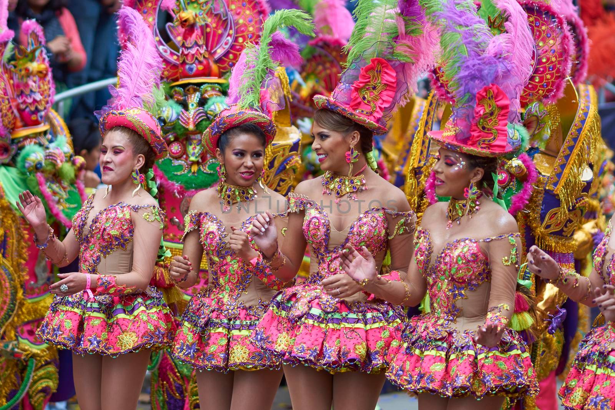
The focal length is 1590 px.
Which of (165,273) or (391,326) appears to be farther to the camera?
(165,273)

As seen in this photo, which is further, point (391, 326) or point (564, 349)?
point (564, 349)

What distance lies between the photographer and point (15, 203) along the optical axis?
9555mm

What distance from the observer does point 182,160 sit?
10078 mm

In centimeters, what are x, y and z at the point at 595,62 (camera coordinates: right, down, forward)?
(217, -107, 1195)

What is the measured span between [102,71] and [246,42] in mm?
5717

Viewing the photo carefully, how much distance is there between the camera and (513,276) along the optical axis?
6.18m

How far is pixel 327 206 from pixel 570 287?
133 centimetres

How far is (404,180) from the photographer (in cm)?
1318

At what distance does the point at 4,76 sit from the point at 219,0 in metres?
1.48

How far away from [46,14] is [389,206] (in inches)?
287

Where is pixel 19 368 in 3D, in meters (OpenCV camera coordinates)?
(-1.83, 1.04, 10.09)

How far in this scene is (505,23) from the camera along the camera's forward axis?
6.91 metres

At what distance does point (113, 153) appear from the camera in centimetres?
786

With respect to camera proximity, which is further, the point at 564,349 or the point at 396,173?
the point at 396,173

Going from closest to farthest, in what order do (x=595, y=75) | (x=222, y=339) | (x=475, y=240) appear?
1. (x=475, y=240)
2. (x=222, y=339)
3. (x=595, y=75)

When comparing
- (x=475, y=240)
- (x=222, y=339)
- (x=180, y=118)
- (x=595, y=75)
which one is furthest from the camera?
(x=595, y=75)

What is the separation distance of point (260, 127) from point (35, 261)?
3081 millimetres

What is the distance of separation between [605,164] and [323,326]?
4699mm

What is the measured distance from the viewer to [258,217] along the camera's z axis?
703cm

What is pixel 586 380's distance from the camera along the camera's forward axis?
6.07 m

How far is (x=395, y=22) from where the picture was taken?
732 centimetres

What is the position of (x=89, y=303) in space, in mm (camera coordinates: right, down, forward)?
(-1054, 476, 7703)
